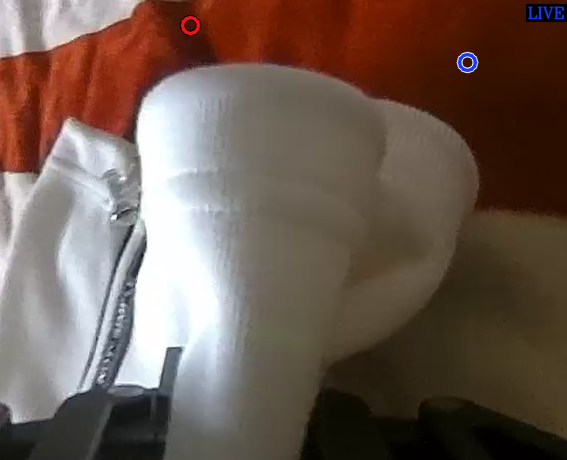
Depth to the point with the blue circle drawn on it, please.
approx. 162 mm
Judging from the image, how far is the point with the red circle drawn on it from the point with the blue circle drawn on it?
approx. 143 mm
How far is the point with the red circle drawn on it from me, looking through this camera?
approx. 266 mm
